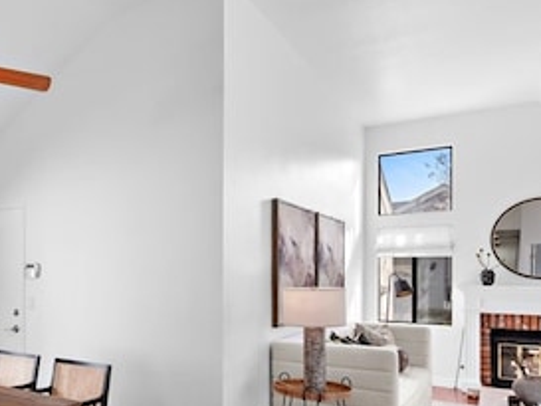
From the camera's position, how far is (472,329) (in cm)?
649

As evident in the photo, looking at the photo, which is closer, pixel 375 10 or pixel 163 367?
pixel 163 367

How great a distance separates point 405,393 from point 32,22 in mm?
3771

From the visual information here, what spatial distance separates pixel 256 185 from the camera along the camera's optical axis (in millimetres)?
3892

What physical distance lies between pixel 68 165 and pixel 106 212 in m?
0.57

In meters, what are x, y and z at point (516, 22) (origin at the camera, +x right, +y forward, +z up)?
(1.66, 4.60, 1.26)

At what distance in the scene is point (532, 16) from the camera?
14.8ft

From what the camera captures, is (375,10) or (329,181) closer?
(375,10)

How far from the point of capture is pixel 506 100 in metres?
6.60

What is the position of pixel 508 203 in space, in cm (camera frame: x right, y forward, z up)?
(247, 671, -8)

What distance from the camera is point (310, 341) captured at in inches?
135

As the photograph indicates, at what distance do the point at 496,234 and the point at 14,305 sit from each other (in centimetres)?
534

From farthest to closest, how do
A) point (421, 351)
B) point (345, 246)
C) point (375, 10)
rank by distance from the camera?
1. point (345, 246)
2. point (421, 351)
3. point (375, 10)

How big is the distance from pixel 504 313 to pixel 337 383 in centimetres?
345

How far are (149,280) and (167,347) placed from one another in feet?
1.59

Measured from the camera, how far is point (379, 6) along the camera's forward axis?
418cm

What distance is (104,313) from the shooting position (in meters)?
3.59

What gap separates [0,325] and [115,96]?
227cm

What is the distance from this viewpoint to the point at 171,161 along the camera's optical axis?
11.5ft

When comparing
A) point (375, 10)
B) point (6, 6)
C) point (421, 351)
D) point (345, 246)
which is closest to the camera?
point (6, 6)

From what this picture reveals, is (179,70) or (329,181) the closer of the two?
(179,70)

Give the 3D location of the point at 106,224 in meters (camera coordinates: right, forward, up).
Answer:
(-1.24, 3.67, -0.16)

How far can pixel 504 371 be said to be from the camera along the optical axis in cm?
636
